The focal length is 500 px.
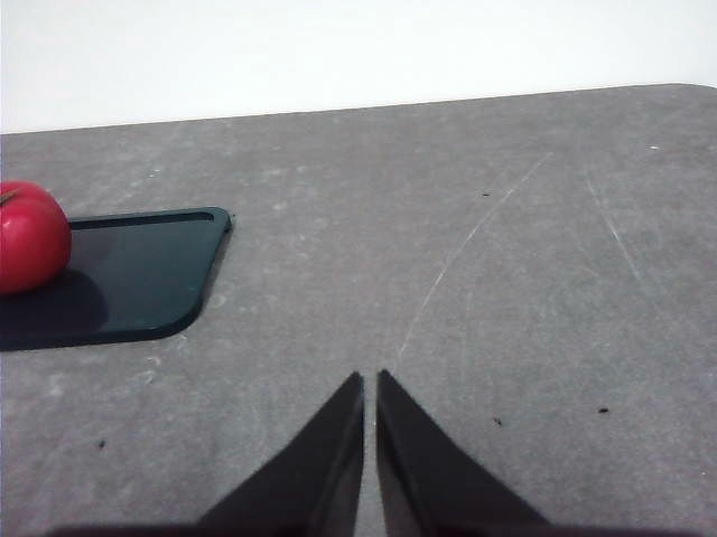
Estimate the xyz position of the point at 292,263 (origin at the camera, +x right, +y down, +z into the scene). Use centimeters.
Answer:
(-5.5, -0.3, 37.4)

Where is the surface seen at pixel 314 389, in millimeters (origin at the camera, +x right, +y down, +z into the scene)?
(-29, 66, 270)

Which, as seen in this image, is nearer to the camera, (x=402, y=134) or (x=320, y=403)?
(x=320, y=403)

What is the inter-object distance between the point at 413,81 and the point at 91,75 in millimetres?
410

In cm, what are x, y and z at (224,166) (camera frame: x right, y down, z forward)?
(-15.2, -10.8, 53.9)

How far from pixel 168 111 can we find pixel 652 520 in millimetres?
674

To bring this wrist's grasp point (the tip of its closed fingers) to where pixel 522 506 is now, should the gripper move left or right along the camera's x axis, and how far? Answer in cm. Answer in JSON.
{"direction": "right", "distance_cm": 2.1}

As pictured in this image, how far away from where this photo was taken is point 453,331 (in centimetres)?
30.2

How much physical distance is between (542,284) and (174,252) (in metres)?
0.272

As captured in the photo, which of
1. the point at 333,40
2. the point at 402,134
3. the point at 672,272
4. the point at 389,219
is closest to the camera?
the point at 672,272

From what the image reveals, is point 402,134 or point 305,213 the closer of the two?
point 305,213

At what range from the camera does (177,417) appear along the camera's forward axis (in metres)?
0.260

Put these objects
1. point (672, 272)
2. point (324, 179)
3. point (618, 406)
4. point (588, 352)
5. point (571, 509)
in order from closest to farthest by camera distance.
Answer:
point (571, 509), point (618, 406), point (588, 352), point (672, 272), point (324, 179)

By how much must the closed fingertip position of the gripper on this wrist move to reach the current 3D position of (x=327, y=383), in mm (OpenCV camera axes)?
(-23, 34, 151)

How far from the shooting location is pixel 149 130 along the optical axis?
0.650 meters

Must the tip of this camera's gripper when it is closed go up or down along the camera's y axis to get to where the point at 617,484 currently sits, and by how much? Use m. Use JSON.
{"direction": "down", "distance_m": 0.063}

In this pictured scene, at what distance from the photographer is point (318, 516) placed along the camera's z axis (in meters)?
0.069

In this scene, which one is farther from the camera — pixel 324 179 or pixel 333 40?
pixel 333 40

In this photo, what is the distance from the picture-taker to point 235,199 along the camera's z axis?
46.9 centimetres

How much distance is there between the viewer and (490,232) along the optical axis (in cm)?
39.4

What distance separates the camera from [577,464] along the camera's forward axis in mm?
225

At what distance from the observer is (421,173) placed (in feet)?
1.618

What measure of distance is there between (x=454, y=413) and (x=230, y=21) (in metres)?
0.560

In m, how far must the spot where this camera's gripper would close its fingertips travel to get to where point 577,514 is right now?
0.138

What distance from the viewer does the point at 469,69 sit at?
66.4 centimetres

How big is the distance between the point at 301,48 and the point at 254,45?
5.8 centimetres

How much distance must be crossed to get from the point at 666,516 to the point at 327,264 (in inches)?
9.69
